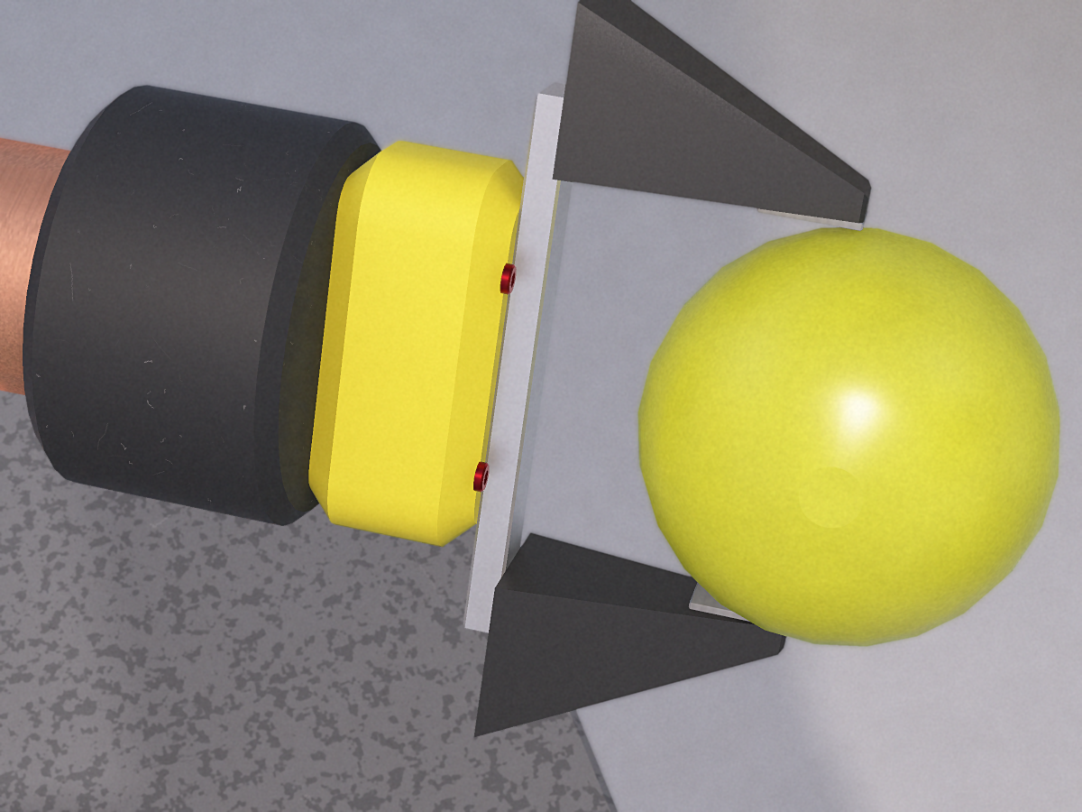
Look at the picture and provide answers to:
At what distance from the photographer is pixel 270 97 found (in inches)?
70.93

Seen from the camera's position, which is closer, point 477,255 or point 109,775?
point 477,255

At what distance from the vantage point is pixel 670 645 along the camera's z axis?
36.4 cm

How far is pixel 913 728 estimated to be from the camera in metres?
1.496

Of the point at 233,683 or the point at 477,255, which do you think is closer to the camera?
the point at 477,255

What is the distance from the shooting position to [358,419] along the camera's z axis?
357mm

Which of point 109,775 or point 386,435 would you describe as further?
point 109,775

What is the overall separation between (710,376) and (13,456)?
0.250 meters

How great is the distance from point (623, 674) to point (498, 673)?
0.069 feet

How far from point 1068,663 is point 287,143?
126.4 cm

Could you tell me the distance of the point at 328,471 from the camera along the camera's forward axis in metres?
0.361

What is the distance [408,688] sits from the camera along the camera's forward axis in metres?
0.495

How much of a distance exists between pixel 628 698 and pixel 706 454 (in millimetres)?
1192

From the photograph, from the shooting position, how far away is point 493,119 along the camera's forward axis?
1.793 meters

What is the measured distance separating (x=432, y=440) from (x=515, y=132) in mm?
1448

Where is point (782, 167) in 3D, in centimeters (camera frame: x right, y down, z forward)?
(3.7, -3.7, 33.9)

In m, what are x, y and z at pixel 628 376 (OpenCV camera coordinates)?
(0.066, -0.022, 1.653)

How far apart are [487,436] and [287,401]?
0.117 ft

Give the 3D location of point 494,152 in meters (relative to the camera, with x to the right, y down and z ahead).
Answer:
(-0.038, -0.205, 1.773)

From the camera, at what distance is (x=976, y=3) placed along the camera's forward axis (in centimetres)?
187.4

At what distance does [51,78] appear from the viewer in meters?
1.809
